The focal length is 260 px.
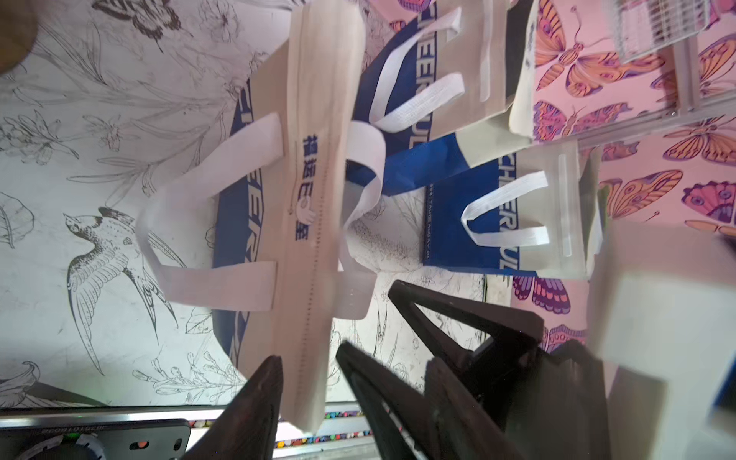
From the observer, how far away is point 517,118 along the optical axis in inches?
10.58

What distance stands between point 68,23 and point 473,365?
1.539 ft

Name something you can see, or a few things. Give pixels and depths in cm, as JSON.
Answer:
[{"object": "strip", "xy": [308, 246], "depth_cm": 13.4}, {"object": "bag", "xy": [306, 191], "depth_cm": 13.9}]

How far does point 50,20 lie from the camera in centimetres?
25.8

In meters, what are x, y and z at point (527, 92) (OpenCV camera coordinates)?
(0.185, -0.134, 0.276)

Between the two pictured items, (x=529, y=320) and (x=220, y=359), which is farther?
(x=220, y=359)

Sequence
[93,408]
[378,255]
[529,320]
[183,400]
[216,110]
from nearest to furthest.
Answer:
[529,320]
[93,408]
[183,400]
[216,110]
[378,255]

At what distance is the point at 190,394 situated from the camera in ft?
0.98

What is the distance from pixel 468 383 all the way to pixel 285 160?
16.4cm

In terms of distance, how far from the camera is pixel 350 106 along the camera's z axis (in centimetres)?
13.3

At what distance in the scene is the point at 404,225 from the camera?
0.54m

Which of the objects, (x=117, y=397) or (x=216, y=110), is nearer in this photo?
(x=117, y=397)

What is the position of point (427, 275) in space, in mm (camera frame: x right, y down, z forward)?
(159, 104, 574)

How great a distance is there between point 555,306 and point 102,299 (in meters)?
0.95

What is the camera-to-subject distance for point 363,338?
1.481 feet

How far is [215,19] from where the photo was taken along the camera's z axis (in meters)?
0.35

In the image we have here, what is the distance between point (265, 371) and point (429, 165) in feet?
1.19

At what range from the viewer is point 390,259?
510mm
